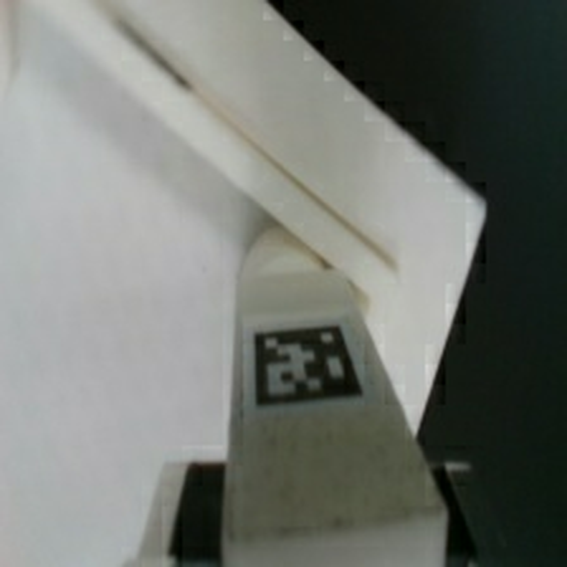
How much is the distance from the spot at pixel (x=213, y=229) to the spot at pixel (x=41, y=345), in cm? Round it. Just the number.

7

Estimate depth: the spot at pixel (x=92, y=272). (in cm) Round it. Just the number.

14

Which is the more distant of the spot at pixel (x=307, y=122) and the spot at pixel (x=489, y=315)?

spot at pixel (x=489, y=315)

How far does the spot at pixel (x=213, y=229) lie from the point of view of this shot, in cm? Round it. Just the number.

14

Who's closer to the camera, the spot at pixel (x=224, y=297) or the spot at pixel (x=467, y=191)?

spot at pixel (x=467, y=191)

